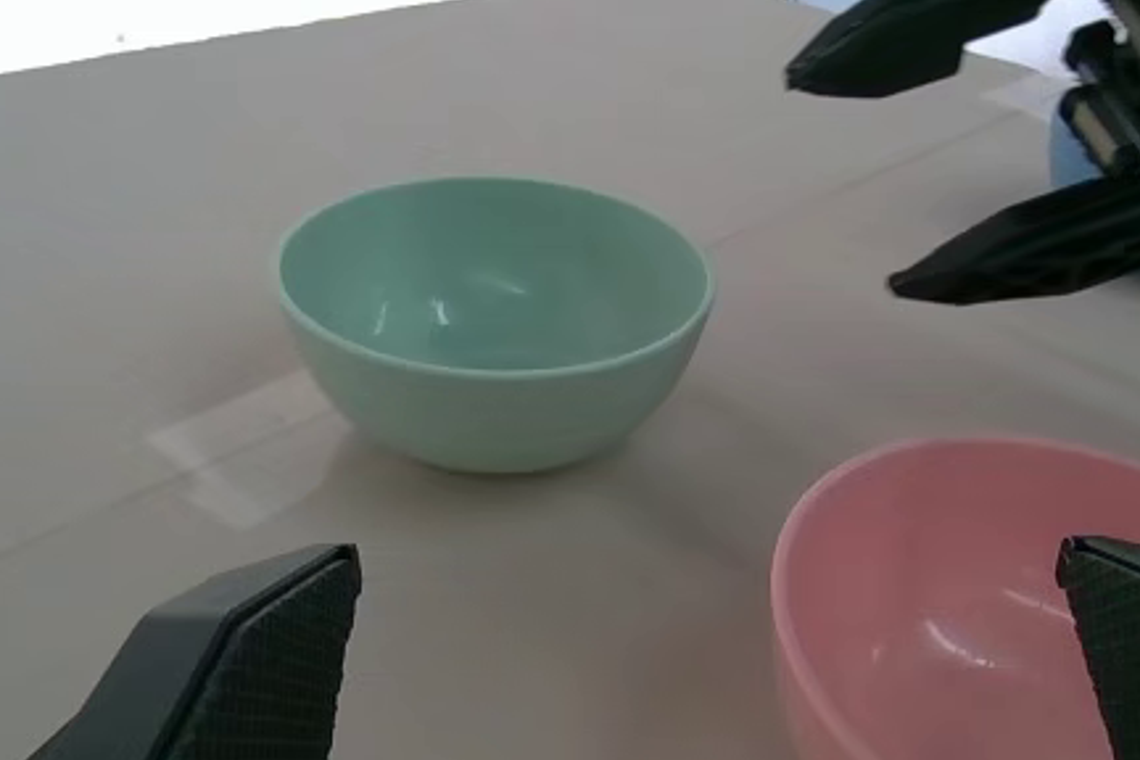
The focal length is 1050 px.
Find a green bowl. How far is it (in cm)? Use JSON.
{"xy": [489, 320], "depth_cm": 37.5}
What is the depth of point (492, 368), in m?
0.368
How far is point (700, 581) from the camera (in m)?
0.290
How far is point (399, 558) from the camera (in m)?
0.297
